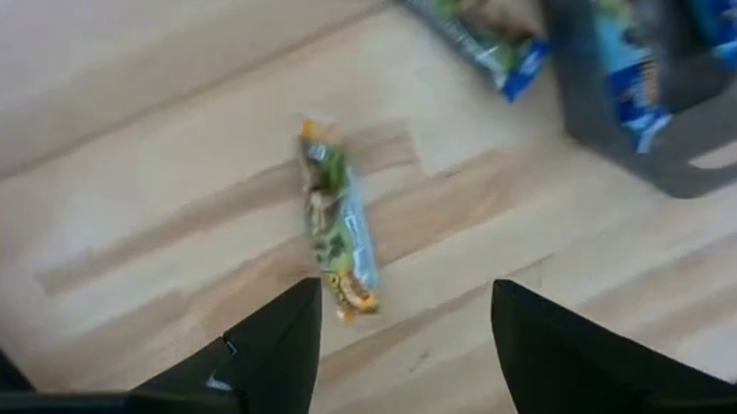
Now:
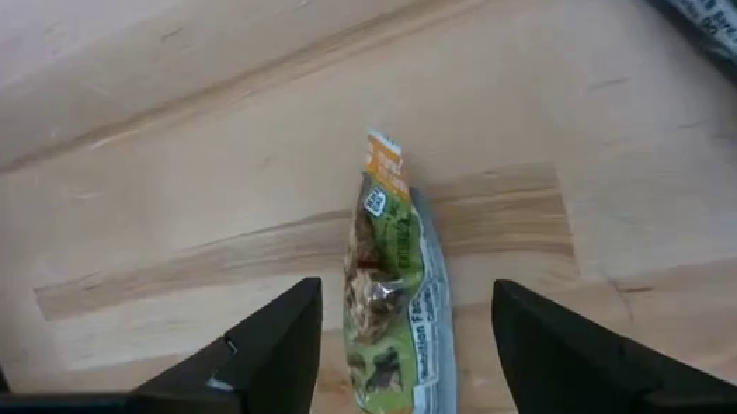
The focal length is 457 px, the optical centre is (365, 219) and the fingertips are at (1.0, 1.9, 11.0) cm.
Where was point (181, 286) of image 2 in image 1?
[170, 240]
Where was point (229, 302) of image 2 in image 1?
[210, 243]
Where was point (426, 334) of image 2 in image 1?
[353, 222]
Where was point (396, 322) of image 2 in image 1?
[337, 218]
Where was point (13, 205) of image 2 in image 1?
[0, 211]
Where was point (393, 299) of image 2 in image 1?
[335, 205]
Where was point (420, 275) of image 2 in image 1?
[348, 188]
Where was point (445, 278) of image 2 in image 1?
[357, 188]
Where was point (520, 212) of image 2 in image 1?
[390, 145]
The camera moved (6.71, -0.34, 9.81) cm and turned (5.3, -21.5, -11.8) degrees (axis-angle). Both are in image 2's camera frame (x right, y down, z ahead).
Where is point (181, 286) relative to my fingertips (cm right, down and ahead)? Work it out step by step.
In image 1: (170, 240)
Lens distortion: small
With the camera's turn undone = (170, 240) rotated by (-5.3, 21.5, 11.8) degrees = (346, 259)
Parallax in x = 346 - 181 = 165 px
Pixels from centre = 346 - 365 = -19 px
Depth = (focal length * move right - pixels from centre * move ahead) / parallax = (457 * 6.71 - (-19) * 9.81) / 165 = (3066.47 - (-186.39)) / 165 = 3252.86 / 165 = 19.7 cm
Right of the camera = (x - centre x) * depth / focal length = (181 - 365) * 19.7 / 457 = -7.9 cm
Down from the camera = (y - centre y) * depth / focal length = (286 - 219) * 19.7 / 457 = 2.9 cm
From the fingertips = (right, down, depth) - fingertips = (-7.9, 2.9, 19.7) - (1.0, 1.9, 11.0) = (-8.9, 1.0, 8.7) cm
Is that point where the fingertips would close? no
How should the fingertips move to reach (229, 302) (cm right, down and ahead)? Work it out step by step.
In image 1: (210, 243)
Lens distortion: small
With the camera's turn undone = (210, 243) rotated by (-5.3, 21.5, 11.8) degrees = (380, 270)
Parallax in x = 380 - 229 = 151 px
Pixels from centre = 380 - 365 = 15 px
Depth = (focal length * move right - pixels from centre * move ahead) / parallax = (457 * 6.71 - 15 * 9.81) / 151 = (3066.47 - 147.15) / 151 = 2919.32 / 151 = 19.3 cm
Right of the camera = (x - centre x) * depth / focal length = (229 - 365) * 19.3 / 457 = -5.7 cm
Down from the camera = (y - centre y) * depth / focal length = (302 - 219) * 19.3 / 457 = 3.5 cm
From the fingertips = (right, down, depth) - fingertips = (-5.7, 3.5, 19.3) - (1.0, 1.9, 11.0) = (-6.7, 1.6, 8.3) cm
Is that point where the fingertips would close? no
